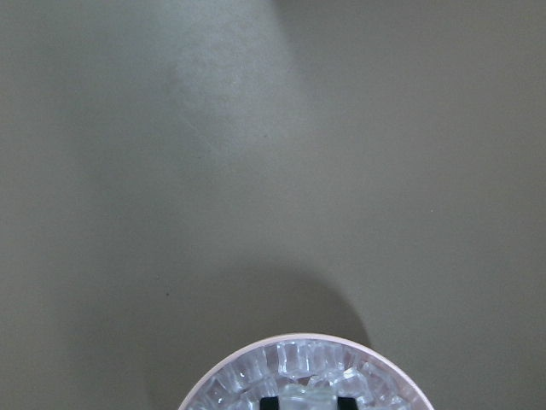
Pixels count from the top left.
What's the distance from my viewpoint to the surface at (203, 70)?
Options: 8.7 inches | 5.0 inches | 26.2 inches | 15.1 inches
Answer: 15.1 inches
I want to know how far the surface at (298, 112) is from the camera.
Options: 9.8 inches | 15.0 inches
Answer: 15.0 inches
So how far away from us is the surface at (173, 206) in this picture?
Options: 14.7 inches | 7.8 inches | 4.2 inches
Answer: 14.7 inches
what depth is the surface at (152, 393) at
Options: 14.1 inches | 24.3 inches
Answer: 14.1 inches
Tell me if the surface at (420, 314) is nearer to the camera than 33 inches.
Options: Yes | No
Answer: Yes
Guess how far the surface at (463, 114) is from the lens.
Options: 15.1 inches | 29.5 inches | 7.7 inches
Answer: 15.1 inches
